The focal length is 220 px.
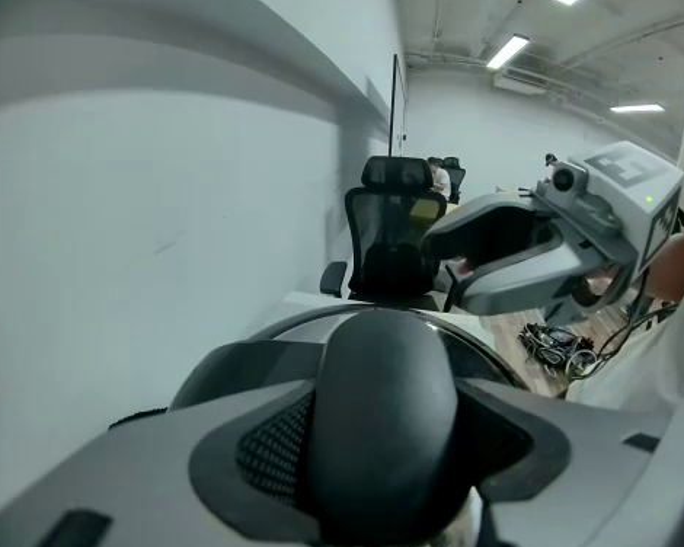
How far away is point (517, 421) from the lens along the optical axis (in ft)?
0.169

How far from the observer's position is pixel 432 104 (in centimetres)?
350.8

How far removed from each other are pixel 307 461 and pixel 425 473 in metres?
0.050

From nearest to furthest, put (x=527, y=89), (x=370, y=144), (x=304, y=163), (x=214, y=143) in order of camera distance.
(x=214, y=143)
(x=304, y=163)
(x=370, y=144)
(x=527, y=89)

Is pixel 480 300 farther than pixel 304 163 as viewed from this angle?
No

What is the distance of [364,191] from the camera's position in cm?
105.8

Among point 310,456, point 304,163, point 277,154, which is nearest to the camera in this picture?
point 310,456

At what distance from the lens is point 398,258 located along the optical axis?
1130mm

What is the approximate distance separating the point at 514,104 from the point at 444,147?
183.8cm

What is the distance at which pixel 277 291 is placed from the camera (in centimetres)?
78.4

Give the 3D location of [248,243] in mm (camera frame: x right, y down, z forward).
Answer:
(-268, -84, 617)

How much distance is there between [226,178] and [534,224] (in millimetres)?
601

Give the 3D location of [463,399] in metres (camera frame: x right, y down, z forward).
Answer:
(0.056, 0.062, 0.087)

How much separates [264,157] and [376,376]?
705mm

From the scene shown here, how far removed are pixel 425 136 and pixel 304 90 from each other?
4.083 m

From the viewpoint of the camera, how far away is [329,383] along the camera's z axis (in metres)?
0.099

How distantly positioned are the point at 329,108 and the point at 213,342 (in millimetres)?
1132

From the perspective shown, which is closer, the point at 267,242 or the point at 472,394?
the point at 472,394

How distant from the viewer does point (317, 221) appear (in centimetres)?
107.8

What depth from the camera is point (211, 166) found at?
45.0cm

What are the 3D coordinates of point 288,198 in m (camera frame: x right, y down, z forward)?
(-0.200, -0.274, 0.794)

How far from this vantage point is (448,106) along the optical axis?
11.200ft

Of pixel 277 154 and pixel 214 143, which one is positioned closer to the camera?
pixel 214 143
